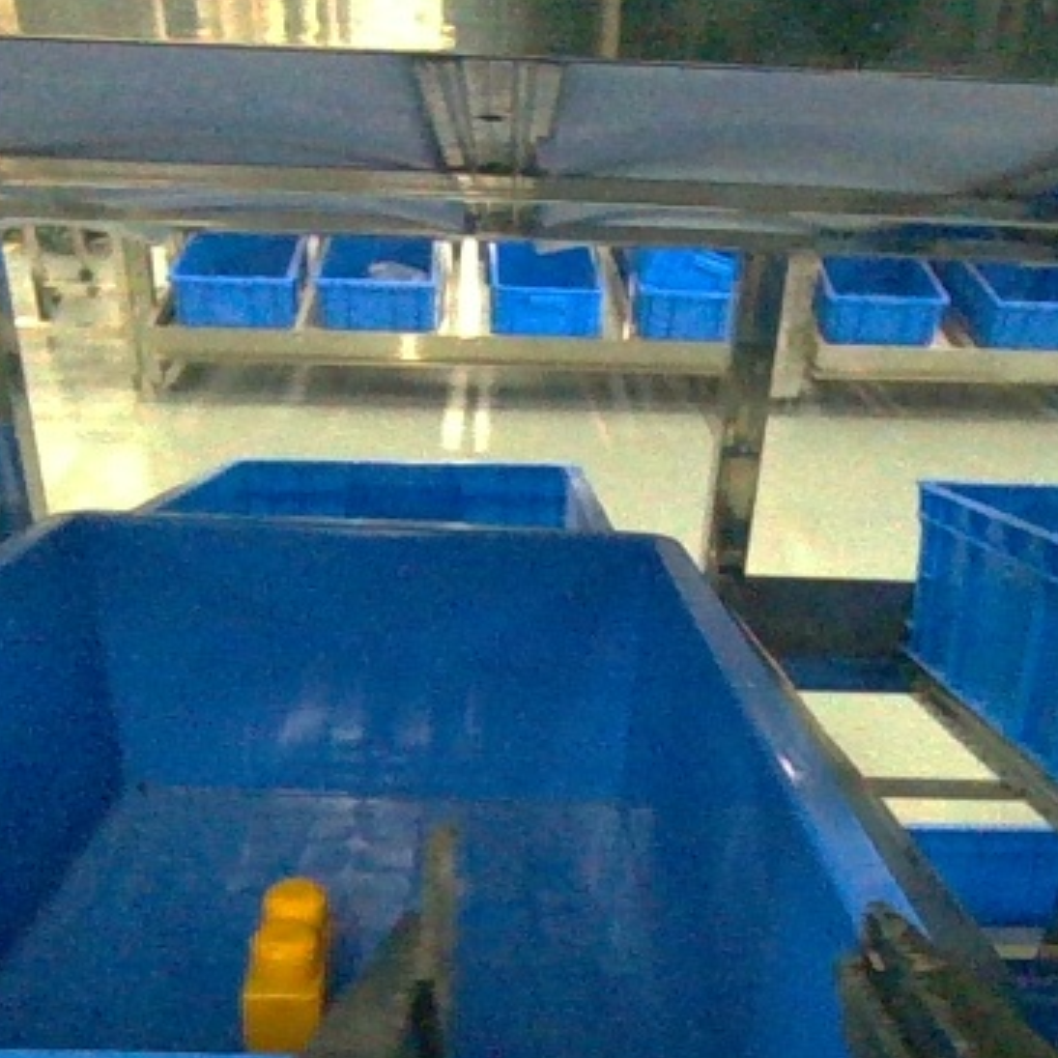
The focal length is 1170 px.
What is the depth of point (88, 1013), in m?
0.516
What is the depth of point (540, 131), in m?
0.393
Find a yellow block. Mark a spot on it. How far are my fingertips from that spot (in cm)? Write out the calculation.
Where the fingertips would meet: at (640, 959), depth ≈ 10.0 cm
Yellow block: at (288, 969), depth ≈ 46.8 cm
Ahead = object depth − fingertip depth = 46.8 − 10.0 = 36.8 cm
Right of the fingertips ≈ -10.9 cm
Down from the fingertips ≈ 8.8 cm
Straight-line distance = √(ahead² + right² + down²) = √(36.8² + (-10.9)² + 8.8²) = 39.4 cm
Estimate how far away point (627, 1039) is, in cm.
51.6
